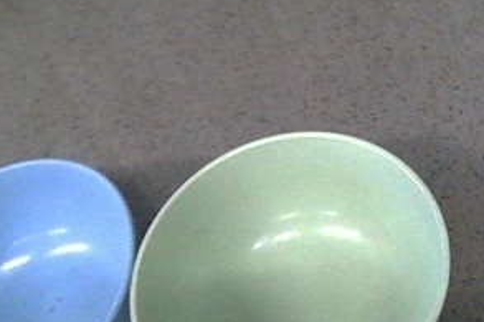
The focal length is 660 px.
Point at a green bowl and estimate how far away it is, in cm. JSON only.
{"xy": [291, 278], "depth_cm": 32.0}
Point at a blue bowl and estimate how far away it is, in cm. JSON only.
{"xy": [0, 307], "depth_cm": 33.8}
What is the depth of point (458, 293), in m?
0.301
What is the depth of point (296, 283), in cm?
31.9
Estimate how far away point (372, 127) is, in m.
0.359
